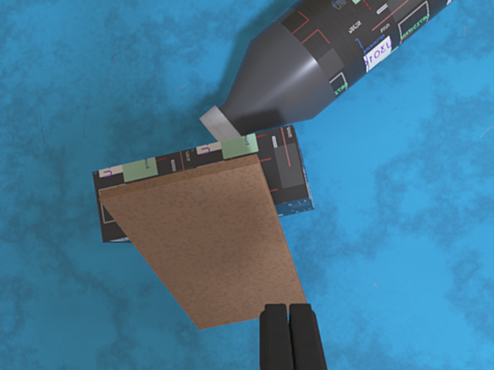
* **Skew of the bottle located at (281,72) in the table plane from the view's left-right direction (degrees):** 39
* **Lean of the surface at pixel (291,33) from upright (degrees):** 77
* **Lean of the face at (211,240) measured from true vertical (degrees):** 34
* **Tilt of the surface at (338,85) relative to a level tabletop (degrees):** 71
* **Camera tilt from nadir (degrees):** 12
